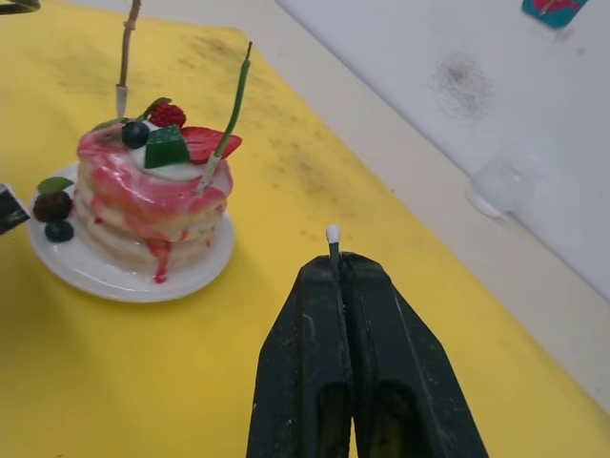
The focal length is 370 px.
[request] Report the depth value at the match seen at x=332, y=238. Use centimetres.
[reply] 10.9
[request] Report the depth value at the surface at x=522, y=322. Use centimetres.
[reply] 42.1
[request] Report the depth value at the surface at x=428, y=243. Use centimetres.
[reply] 41.6
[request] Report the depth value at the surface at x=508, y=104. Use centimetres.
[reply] 58.7
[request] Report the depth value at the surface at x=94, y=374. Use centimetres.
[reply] 18.3
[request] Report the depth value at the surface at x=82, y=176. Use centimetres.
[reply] 19.9
